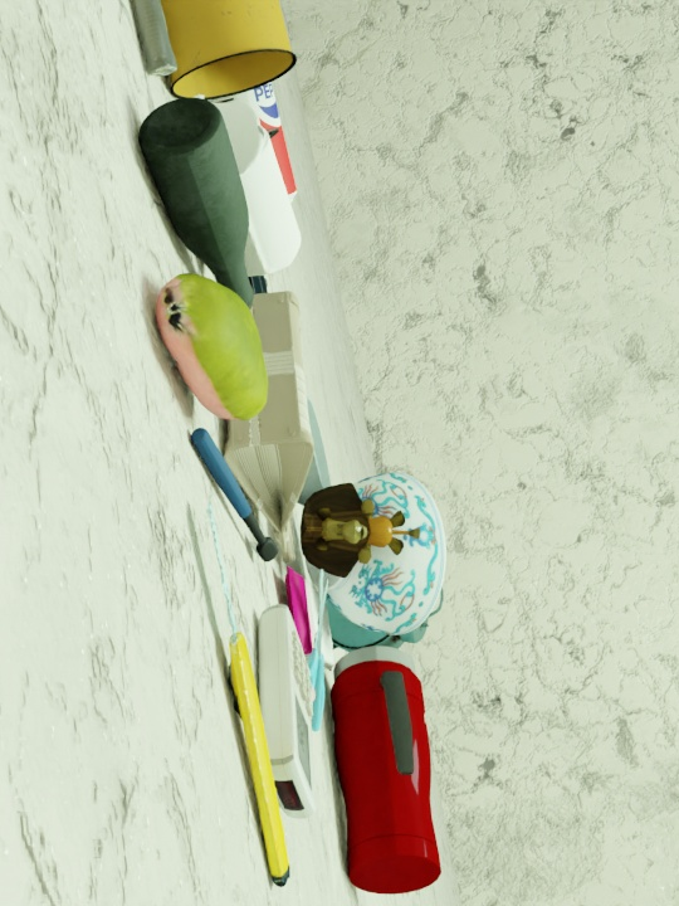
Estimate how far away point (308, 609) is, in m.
0.972
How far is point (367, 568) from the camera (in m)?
0.969
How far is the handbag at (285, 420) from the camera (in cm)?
90.7
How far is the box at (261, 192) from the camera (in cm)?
83.9
